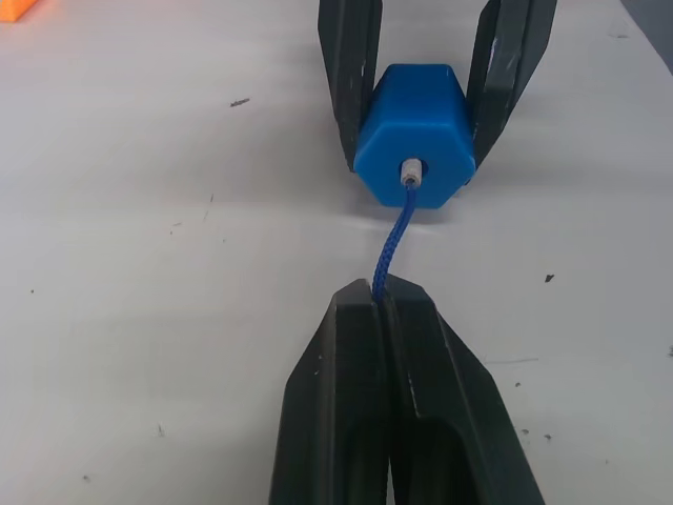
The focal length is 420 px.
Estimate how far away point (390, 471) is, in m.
0.065
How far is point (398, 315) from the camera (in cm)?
7.3
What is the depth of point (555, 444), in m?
0.089
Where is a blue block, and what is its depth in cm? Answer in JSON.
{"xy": [416, 120], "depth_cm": 10.0}
